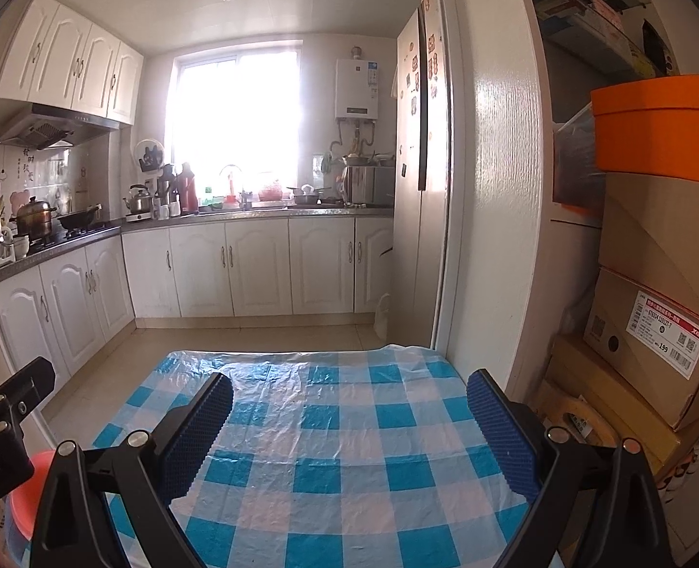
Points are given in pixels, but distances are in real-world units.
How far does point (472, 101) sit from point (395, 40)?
2287 millimetres

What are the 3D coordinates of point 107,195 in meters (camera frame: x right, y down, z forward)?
(-1.901, -0.714, 1.697)

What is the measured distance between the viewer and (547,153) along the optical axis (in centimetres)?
28.1

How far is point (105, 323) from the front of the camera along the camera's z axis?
4.703 ft

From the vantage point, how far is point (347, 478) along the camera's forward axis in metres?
0.299

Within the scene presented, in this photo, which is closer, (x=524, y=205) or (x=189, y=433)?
(x=189, y=433)

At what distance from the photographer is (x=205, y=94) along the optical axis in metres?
1.952

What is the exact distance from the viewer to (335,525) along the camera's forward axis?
23.2cm

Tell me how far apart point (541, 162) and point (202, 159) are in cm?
248.2

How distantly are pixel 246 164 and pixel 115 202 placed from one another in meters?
1.159

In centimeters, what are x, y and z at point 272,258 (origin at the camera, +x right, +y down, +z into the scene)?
(-48.4, -16.4, 183.0)

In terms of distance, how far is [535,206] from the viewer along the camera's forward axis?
313 mm

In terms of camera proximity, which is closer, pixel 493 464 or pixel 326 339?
pixel 493 464

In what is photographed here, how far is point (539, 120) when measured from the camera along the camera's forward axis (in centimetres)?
27.3

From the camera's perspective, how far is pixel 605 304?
10.90 inches

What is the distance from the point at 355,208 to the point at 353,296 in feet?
1.883

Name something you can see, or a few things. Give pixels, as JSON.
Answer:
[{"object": "red-orange plastic tub", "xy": [31, 485]}]

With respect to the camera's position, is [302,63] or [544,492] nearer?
[544,492]
